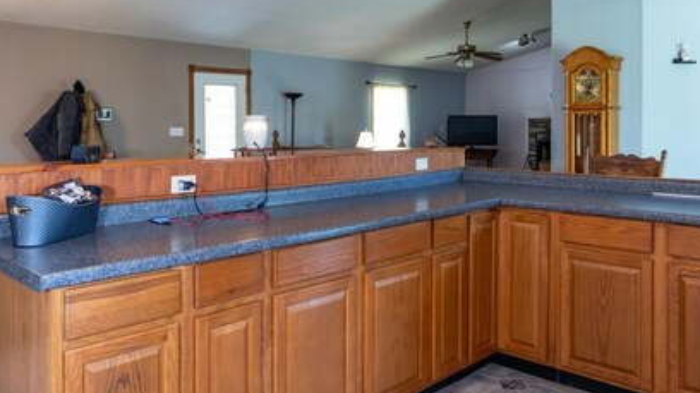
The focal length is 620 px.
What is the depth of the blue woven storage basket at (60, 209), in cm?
183.4
